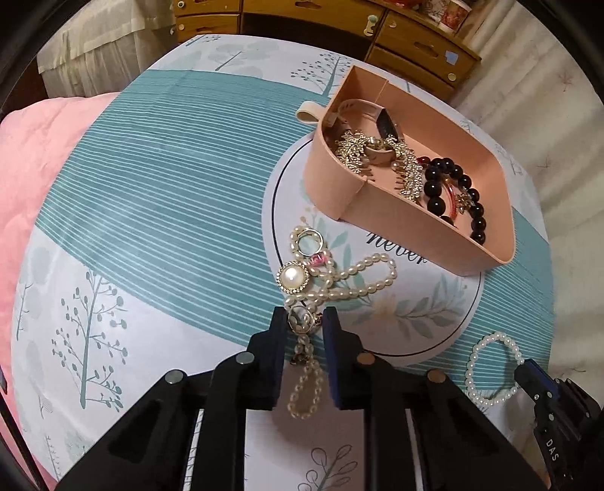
Operator: What's the camera's distance to the pink tray at pixel <381, 196>, in centimetres? Just the number.
Robot: 11.5
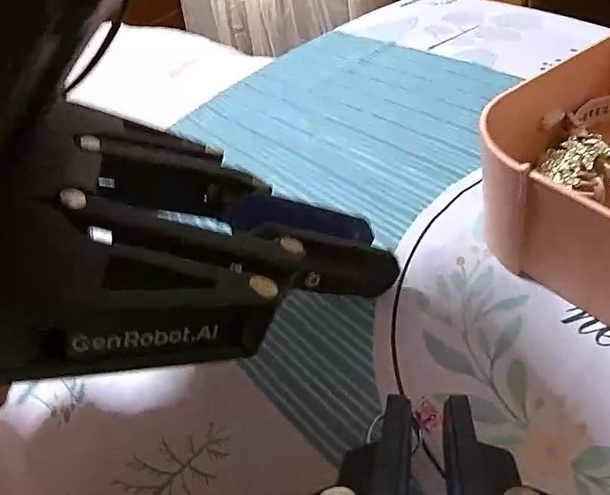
Operator: What's the camera's distance to the point at <110, 79>, in centimetres? Just the number.
Robot: 96.7
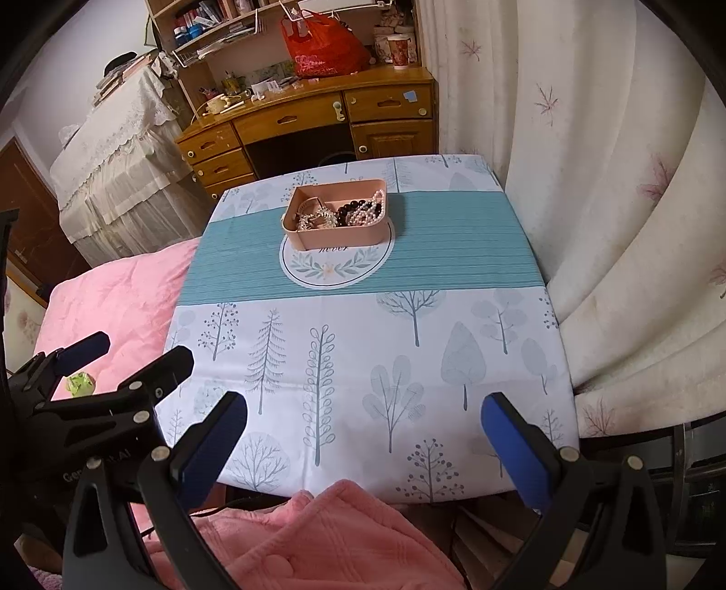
Operator: What's the camera's distance to the table at pixel <454, 272>, in centimetres? Just the number.
Robot: 40.4
